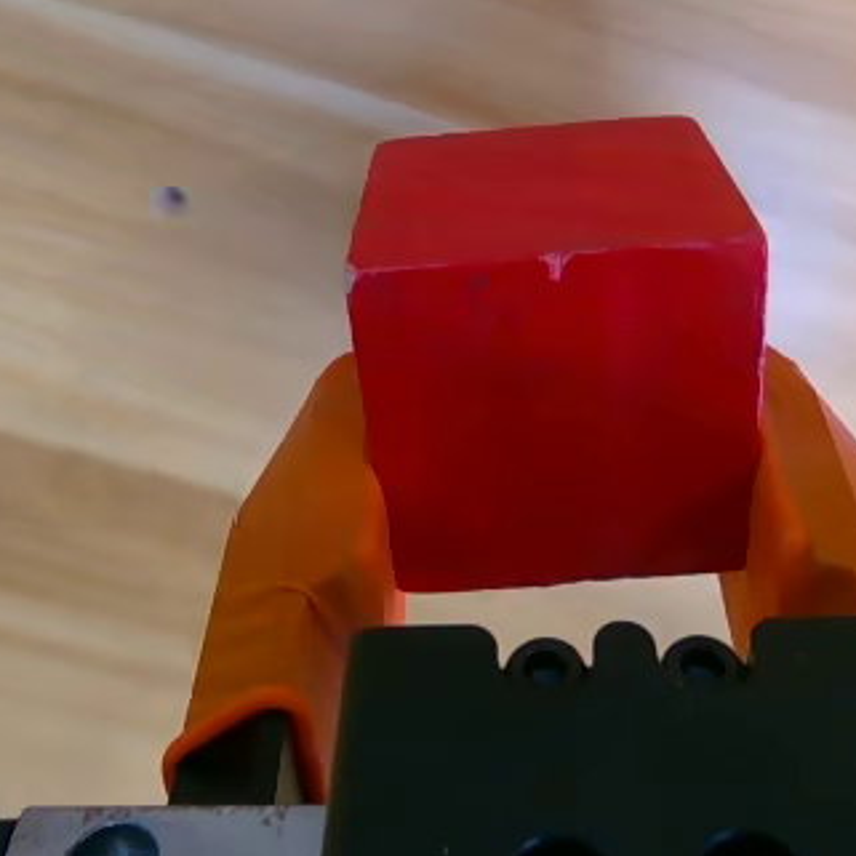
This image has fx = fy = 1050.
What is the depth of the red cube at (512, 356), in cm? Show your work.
Physical span ~ 4.2 cm
Edges: (359, 368), (761, 338)
Apparent span = sqrt((761 - 359)**2 + (368 - 338)**2) = 403 px
Depth = focal length * physical span / apparent span = 1050 * 4.2 / 403 = 10.9 cm
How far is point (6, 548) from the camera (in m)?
0.199
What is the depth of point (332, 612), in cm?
10.2
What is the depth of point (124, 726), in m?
0.216
